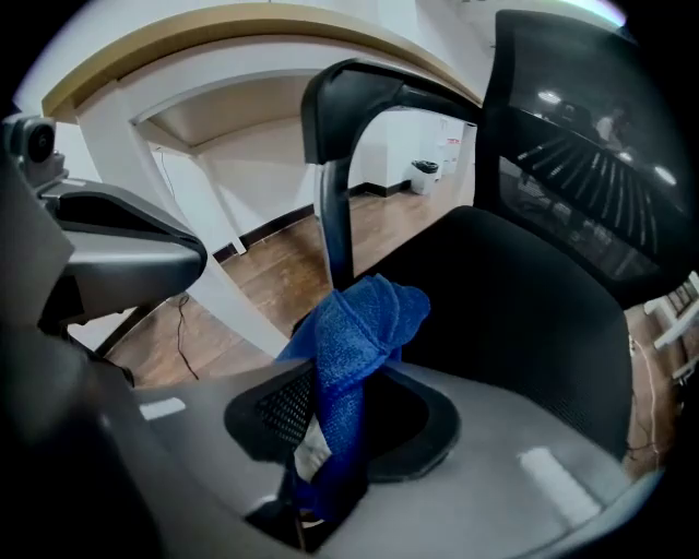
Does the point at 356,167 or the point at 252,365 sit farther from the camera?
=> The point at 356,167
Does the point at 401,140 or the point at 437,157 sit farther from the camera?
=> The point at 437,157
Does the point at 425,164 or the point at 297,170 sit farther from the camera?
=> The point at 425,164
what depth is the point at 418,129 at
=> About 113.1 centimeters
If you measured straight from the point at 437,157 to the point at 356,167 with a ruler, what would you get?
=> About 104.7 centimeters
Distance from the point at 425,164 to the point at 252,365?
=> About 188.3 centimeters
